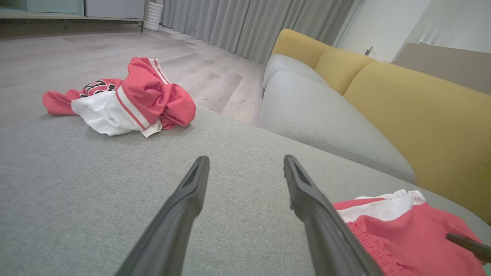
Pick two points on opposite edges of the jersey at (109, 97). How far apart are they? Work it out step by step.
True size ≈ 21.1 cm
Edges: (44, 105), (184, 89)
Apparent size = √((184 − 44)² + (105 − 89)²) = 141 px
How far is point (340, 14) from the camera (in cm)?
300.1
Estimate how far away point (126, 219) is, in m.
0.183
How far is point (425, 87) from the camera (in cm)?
83.4
